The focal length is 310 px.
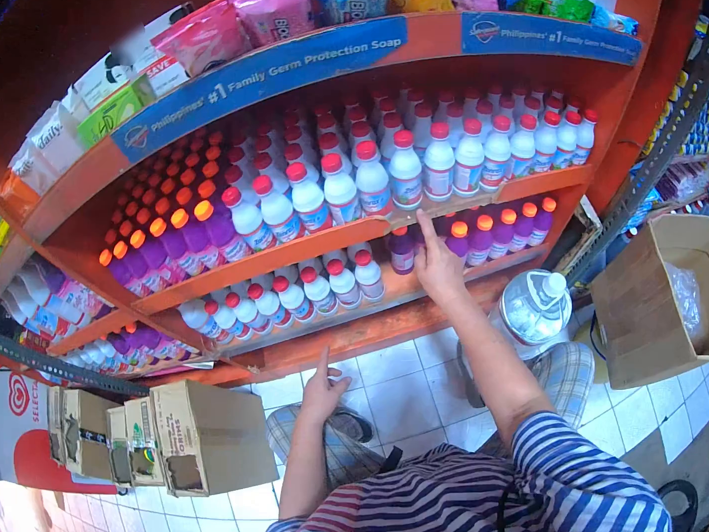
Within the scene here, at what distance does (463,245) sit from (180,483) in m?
0.926

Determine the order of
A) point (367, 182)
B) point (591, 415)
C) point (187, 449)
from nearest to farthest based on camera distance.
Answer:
point (367, 182) < point (187, 449) < point (591, 415)

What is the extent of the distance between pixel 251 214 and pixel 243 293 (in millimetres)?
281

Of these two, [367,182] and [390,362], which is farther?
[390,362]

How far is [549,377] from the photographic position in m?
0.448

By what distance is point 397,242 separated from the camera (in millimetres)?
647

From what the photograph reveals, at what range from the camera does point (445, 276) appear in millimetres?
448

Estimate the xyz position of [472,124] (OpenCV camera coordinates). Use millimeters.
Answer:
(152, -192, 356)

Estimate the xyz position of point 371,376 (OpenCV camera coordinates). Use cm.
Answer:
(5.0, 35.7, 94.8)

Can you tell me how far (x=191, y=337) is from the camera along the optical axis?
2.049ft

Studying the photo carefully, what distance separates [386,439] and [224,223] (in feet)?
2.583

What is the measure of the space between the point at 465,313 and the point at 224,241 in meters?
0.364

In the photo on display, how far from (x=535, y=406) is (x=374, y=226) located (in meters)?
0.333

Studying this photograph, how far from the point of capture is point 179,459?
565 mm

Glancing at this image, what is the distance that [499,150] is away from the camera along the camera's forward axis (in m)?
0.390

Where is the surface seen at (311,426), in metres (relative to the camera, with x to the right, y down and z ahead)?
(-0.077, 0.264, 0.454)

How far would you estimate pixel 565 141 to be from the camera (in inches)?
14.87

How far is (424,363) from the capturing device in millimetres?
943

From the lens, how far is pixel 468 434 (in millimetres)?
788

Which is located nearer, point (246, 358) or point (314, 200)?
point (314, 200)

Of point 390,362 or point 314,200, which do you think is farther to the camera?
point 390,362

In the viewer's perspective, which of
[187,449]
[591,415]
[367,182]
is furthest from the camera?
[591,415]

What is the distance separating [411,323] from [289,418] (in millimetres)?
543
